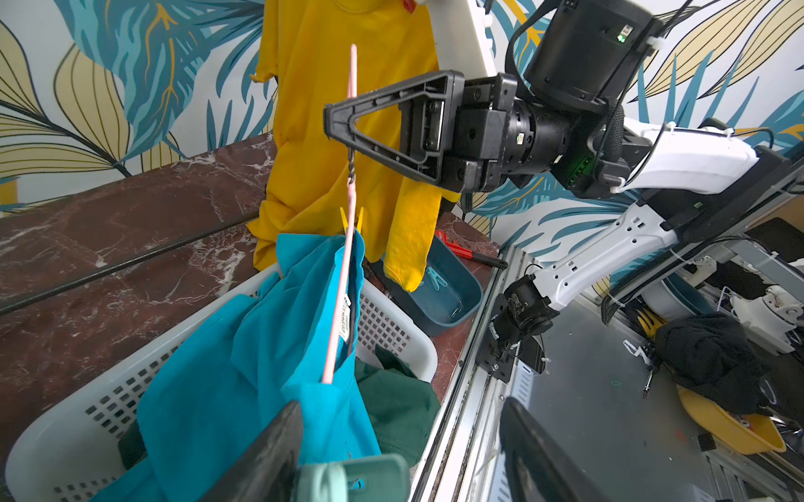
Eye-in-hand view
Is the white basket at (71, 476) on the left or right of the gripper as seen in the photo? Answer in JSON.
Answer:
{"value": "left"}
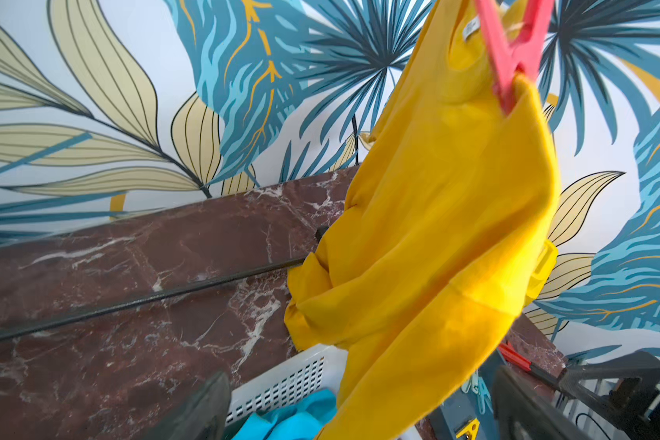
Is the white basket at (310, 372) on the left or right of the gripper as seen in the photo? Answer in JSON.
Answer:
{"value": "left"}
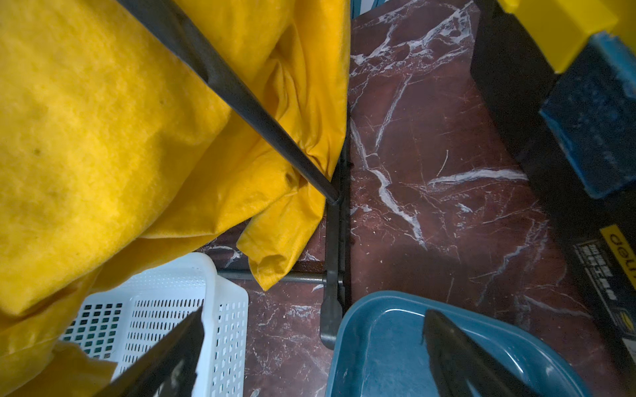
Is the cloth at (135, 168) on the left or right of the gripper as seen in the photo? Answer in JSON.
Answer:
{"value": "left"}
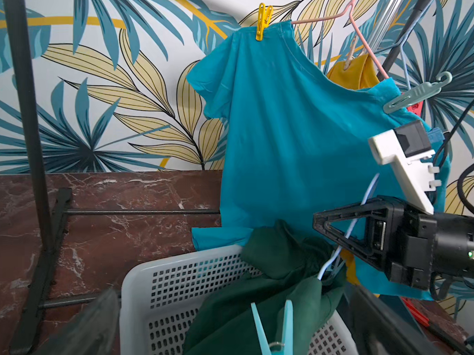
Is the teal clothespin at (426, 89) on the left or right of the gripper as seen in the photo? Answer in JSON.
Answer:
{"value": "right"}
